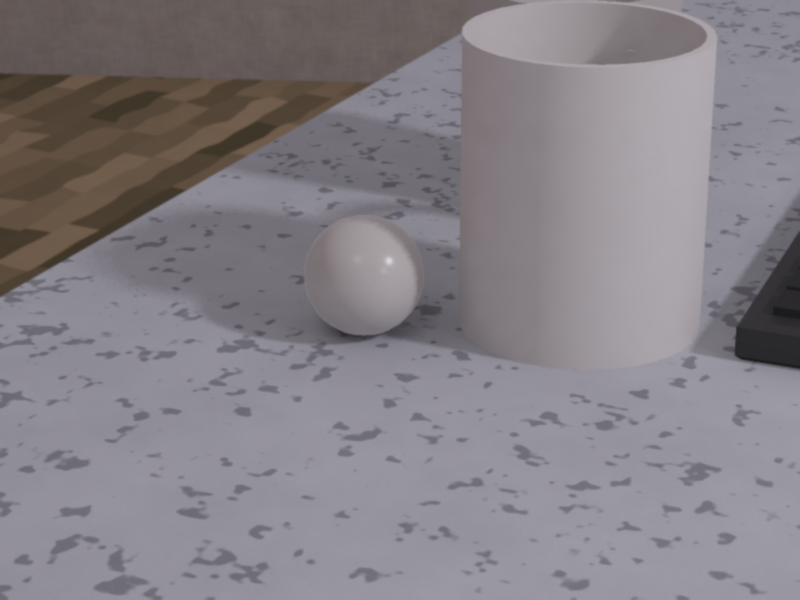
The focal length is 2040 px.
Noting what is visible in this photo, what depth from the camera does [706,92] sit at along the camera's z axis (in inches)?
25.24

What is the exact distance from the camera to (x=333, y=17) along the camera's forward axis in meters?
3.699

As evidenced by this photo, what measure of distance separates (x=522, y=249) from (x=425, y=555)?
0.442 feet

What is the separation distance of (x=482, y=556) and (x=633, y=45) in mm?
218

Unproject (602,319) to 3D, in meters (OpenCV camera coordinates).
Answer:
(0.064, 0.006, 0.648)

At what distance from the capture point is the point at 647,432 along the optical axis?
24.13 inches

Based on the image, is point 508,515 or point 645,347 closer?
point 508,515

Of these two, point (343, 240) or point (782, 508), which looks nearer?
point (782, 508)

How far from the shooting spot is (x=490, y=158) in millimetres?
643

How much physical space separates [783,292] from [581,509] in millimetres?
140

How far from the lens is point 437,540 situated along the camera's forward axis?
553 millimetres

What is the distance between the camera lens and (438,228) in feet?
2.537

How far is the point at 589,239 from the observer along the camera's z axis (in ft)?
2.091

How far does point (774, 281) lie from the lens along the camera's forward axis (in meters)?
0.687

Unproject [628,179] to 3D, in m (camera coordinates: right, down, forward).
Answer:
(0.071, -0.037, 0.631)

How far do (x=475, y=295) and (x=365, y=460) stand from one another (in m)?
0.093

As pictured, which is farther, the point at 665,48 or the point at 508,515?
the point at 665,48
